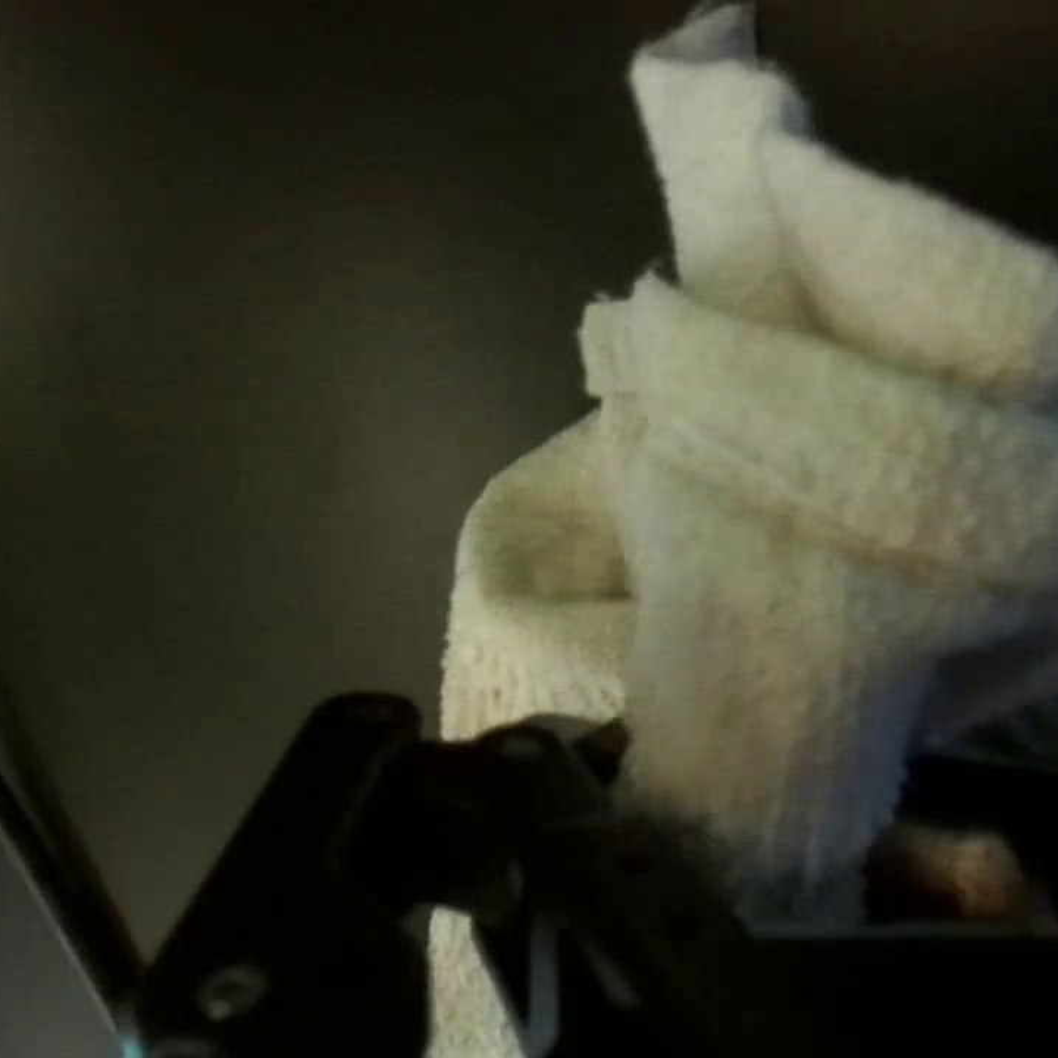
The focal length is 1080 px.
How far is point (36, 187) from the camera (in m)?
0.234
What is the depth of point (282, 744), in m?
0.262
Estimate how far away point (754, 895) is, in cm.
11.6
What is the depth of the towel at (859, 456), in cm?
11.6
